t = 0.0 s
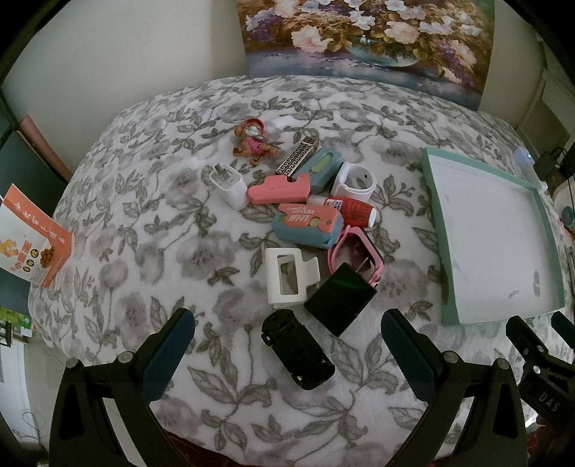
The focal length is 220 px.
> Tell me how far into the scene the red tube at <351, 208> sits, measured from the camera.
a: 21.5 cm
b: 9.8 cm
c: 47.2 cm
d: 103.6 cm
a
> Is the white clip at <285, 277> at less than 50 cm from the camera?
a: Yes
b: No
a
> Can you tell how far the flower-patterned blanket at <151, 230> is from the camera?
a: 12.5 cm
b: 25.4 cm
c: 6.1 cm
b
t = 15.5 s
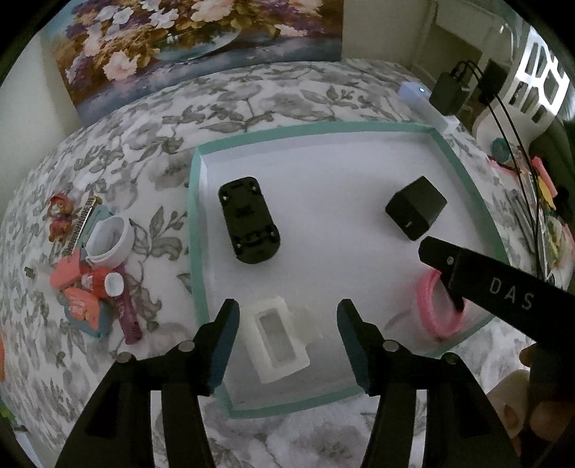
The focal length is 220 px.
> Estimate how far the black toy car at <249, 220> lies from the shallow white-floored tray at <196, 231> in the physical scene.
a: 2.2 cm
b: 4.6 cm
b
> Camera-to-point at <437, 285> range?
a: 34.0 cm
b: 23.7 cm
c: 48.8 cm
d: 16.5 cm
d
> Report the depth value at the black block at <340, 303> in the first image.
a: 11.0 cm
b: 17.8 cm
b
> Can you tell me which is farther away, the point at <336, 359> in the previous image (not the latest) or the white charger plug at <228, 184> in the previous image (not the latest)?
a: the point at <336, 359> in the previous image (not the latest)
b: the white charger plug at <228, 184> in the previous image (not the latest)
b
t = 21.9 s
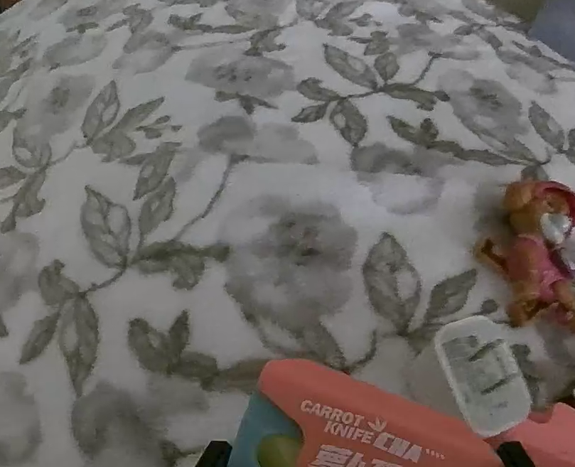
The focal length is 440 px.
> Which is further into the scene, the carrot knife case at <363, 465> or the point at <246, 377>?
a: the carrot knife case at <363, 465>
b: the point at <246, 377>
b
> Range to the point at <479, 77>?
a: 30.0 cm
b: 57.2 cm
a
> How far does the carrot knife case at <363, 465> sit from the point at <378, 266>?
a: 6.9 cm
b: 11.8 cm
b
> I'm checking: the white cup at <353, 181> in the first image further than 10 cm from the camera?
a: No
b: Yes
b
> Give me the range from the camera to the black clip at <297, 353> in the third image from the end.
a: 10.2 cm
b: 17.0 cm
b
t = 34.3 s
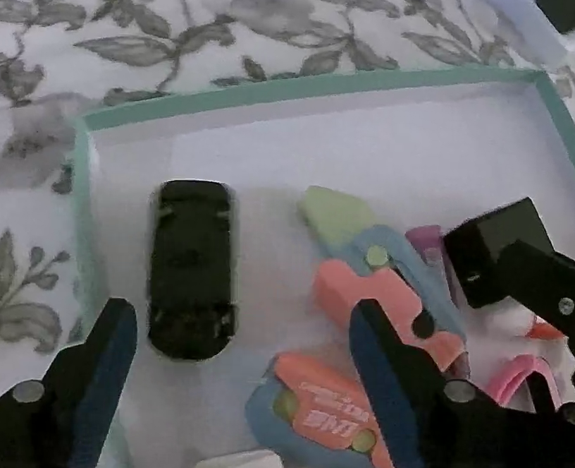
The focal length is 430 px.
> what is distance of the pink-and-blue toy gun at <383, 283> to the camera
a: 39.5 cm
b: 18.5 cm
b
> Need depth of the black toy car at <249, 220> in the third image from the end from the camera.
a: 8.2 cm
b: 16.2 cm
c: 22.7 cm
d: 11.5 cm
b
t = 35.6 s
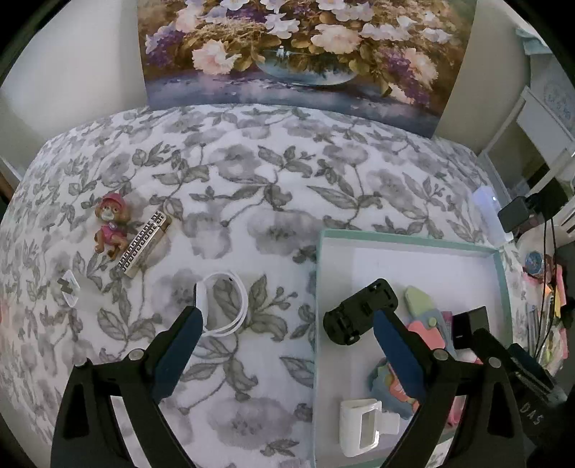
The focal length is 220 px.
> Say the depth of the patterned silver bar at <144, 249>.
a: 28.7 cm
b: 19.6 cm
b
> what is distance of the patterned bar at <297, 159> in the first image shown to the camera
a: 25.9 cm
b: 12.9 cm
a
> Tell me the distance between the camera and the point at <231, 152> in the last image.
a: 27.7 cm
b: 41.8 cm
a
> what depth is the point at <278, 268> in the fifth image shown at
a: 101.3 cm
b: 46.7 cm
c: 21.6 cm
c
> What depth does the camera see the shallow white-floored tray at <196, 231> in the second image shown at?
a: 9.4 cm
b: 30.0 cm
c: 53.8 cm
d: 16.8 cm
d
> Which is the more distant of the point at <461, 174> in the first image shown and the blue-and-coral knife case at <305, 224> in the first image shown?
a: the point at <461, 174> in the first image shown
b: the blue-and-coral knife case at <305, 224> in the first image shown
a
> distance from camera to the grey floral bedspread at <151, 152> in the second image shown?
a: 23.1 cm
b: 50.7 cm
a
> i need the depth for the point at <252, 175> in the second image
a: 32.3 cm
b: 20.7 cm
b
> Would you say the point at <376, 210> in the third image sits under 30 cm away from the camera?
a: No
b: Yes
b
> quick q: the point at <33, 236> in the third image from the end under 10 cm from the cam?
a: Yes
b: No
b
